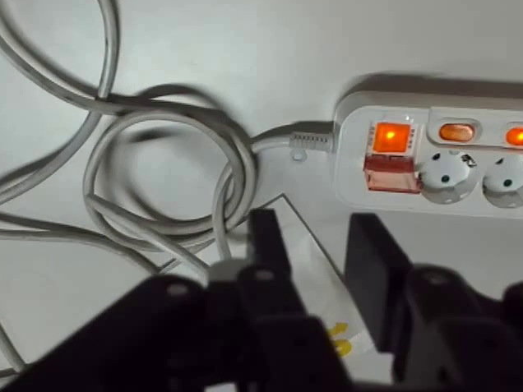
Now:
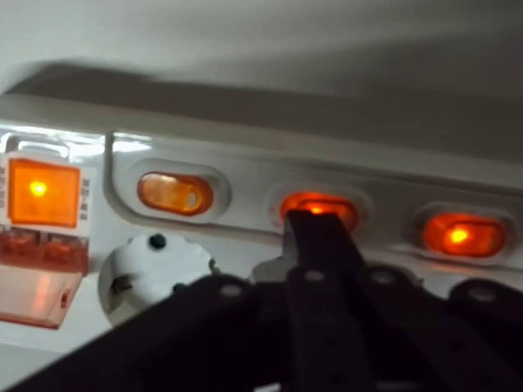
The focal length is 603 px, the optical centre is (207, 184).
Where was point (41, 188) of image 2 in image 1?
[391, 135]
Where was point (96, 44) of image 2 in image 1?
[399, 63]
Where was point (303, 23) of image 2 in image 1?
[504, 45]
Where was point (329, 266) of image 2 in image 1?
on the gripper
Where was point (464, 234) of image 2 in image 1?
out of view
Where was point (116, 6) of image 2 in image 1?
[410, 44]
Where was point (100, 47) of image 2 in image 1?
[401, 64]
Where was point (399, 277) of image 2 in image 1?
on the gripper
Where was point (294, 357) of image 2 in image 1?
on the gripper
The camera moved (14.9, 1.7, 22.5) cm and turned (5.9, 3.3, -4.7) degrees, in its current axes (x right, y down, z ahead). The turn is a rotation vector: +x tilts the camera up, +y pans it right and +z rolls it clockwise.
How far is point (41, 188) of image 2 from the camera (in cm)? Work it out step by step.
Same point in image 1: (391, 135)
Lens distortion: small
Corrected for the turn = (391, 135) rotated by (-5.9, -3.3, 4.7) degrees = (354, 211)
Disparity in x = 354 - 41 = 313 px
Pixels from centre = 354 - 207 = 147 px
Depth = (focal length · move right - pixels from centre · move ahead) / disparity = (603 · 14.9 - 147 · 22.5) / 313 = (8984.7 - 3307.5) / 313 = 5677.2 / 313 = 18.1 cm
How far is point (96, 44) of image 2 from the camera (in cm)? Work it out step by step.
Same point in image 1: (399, 63)
Lens distortion: small
Corrected for the turn = (399, 63) rotated by (-5.9, -3.3, 4.7) degrees = (365, 142)
Disparity in x = 365 - 96 = 269 px
Pixels from centre = 365 - 207 = 158 px
Depth = (focal length · move right - pixels from centre · move ahead) / disparity = (603 · 14.9 - 158 · 22.5) / 269 = (8984.7 - 3555) / 269 = 5429.7 / 269 = 20.2 cm
